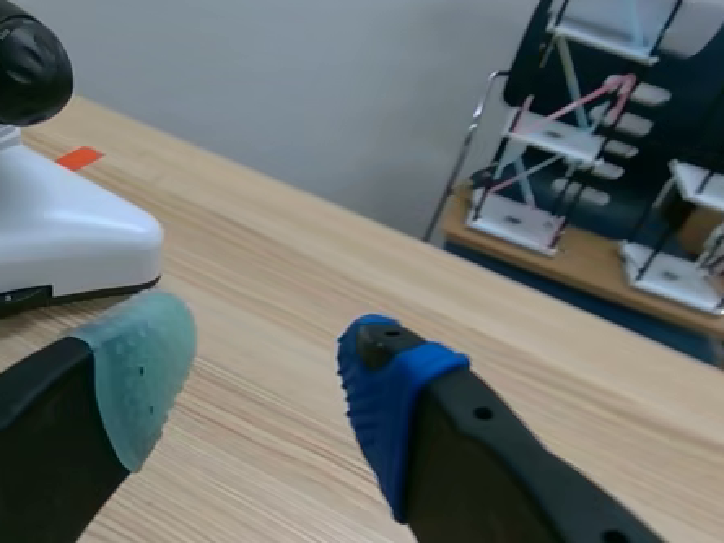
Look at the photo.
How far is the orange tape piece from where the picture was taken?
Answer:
~48.3cm
